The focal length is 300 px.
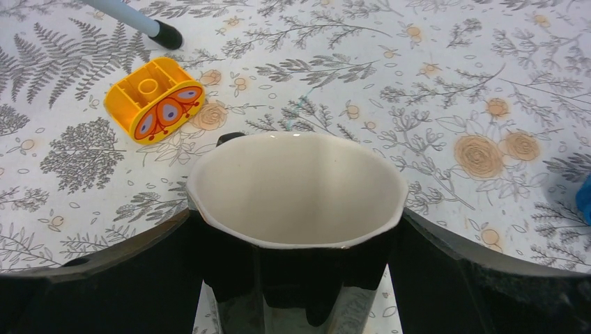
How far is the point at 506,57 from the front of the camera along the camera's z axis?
285 millimetres

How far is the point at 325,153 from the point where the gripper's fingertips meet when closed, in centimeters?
4.8

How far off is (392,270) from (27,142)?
0.277 m

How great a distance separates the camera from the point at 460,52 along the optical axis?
11.23 inches

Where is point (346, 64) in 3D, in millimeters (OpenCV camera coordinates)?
(44, -97, 274)

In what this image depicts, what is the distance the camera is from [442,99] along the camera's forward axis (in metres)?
0.263

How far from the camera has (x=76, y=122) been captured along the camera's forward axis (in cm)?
23.9

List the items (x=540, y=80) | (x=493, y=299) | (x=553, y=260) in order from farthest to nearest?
(x=540, y=80) > (x=553, y=260) > (x=493, y=299)

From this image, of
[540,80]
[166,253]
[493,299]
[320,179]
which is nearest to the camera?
[493,299]

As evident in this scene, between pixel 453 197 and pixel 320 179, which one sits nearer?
pixel 320 179

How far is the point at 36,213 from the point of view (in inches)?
8.24

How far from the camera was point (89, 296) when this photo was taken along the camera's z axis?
0.061 metres

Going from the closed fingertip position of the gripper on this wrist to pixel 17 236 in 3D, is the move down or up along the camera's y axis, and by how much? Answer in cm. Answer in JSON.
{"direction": "down", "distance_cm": 2.7}

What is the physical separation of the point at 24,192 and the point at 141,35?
0.164 meters

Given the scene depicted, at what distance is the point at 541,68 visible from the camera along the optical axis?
0.925ft

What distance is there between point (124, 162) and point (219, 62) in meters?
0.117

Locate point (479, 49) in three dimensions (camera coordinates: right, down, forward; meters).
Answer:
(0.175, -0.117, 0.288)

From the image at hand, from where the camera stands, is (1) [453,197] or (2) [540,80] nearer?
(1) [453,197]

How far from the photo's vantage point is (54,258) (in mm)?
198

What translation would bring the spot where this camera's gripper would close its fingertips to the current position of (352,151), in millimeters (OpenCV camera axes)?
(33, -30, 29)

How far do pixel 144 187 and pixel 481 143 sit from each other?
26.8cm

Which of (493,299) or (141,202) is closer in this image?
(493,299)

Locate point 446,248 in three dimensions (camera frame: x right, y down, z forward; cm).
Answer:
(4.3, 2.2, 8.6)

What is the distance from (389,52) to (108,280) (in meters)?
0.285

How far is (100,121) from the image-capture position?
241mm

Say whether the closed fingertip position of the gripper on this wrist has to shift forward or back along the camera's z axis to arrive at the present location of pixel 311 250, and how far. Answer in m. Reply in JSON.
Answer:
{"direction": "back", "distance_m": 0.055}
